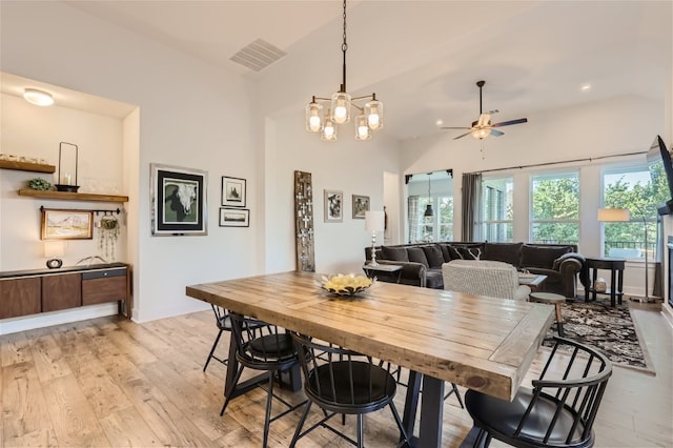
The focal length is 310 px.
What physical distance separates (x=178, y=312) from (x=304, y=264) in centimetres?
225

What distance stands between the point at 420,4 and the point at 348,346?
331 cm

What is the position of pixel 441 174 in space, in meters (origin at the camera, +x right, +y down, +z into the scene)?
(2.97, -1.42, 8.93)

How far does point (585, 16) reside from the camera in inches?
135

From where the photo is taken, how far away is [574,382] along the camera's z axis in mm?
1108

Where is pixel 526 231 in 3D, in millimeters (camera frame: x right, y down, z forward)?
(4100, 170, 6785)

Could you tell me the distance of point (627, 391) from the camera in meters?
2.40

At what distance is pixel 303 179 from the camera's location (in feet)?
19.7

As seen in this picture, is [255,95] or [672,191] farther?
[255,95]

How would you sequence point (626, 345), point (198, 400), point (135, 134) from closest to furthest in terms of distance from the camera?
point (198, 400) < point (626, 345) < point (135, 134)

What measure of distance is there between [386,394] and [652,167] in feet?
17.3

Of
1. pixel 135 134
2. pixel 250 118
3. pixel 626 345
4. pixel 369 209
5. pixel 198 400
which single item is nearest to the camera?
pixel 198 400

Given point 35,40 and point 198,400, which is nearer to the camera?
point 198,400

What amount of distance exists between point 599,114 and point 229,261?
282 inches

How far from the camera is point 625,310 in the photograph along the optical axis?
15.3ft

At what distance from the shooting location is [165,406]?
2188mm

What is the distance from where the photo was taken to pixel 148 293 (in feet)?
13.8

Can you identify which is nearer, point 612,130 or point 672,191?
point 672,191

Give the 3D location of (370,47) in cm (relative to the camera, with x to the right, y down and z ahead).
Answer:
(39, -201, 358)

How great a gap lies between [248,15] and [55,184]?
3.21m

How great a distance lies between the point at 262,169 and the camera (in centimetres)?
529

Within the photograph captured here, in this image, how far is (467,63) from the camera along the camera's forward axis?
446 centimetres

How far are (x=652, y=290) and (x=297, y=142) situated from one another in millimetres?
6786
